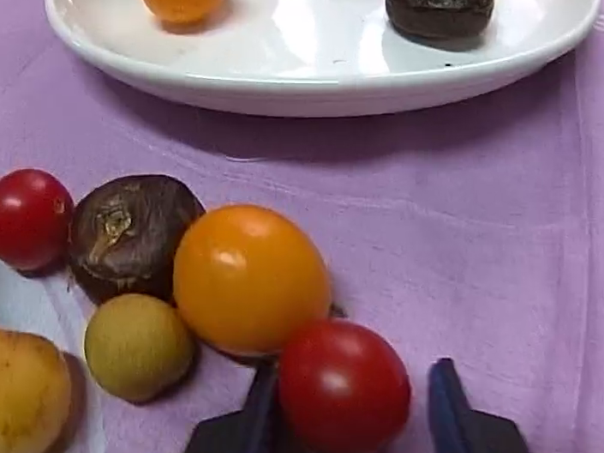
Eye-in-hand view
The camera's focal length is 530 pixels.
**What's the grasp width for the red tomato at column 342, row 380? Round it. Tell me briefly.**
roughly 3 centimeters

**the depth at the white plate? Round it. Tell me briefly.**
Depth: 20 centimeters.

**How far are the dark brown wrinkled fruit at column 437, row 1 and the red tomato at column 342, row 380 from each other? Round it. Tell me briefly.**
About 15 centimeters.

